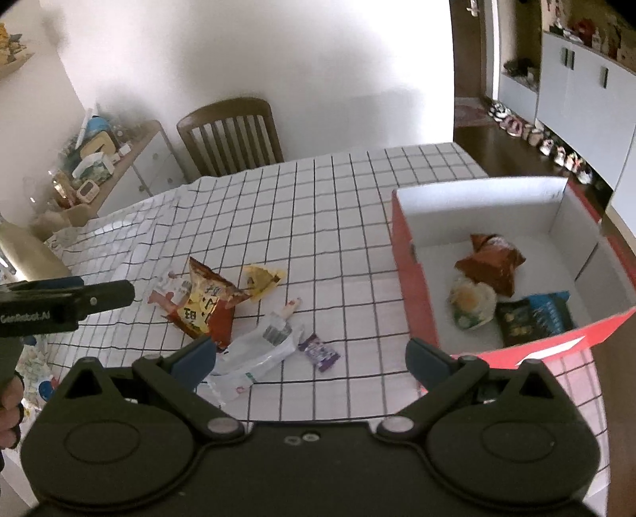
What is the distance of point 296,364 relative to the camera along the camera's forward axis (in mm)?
334

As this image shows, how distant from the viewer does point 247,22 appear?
2.566ft

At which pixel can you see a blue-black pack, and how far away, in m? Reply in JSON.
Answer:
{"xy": [539, 316], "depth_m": 0.272}

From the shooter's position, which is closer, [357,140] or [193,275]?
[193,275]

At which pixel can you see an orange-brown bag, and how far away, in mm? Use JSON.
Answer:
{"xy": [491, 263], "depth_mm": 295}

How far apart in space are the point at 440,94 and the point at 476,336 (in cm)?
114.2

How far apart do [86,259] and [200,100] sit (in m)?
0.816

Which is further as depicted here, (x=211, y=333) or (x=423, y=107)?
(x=423, y=107)

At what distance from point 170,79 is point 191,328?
1.116 meters

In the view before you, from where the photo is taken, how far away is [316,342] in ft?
1.107

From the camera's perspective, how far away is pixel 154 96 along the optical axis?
96.7 centimetres

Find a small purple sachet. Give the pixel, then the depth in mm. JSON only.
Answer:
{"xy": [320, 352], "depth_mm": 329}

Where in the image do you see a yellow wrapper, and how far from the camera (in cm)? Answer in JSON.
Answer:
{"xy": [262, 280], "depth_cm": 39.7}

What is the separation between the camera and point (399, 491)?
3.8 centimetres

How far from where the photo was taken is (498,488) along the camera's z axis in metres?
0.032

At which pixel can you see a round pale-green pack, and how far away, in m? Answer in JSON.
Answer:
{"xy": [473, 302], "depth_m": 0.296}

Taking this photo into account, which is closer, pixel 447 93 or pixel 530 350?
pixel 530 350

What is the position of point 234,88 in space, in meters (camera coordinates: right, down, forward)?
(-0.313, -0.732, 0.996)

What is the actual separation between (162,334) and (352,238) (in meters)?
0.322

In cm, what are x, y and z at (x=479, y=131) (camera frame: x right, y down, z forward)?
(137.4, -115.1, 195.6)

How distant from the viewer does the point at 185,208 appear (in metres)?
0.590

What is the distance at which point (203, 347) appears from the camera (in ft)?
0.355
